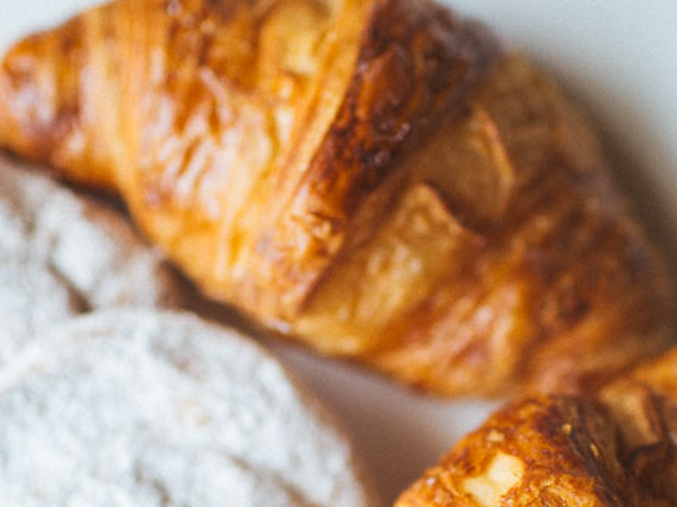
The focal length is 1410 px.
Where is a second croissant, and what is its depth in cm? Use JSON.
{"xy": [346, 173], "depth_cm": 23.0}
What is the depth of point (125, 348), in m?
0.246
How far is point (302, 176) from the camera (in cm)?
23.1
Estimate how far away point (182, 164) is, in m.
0.247
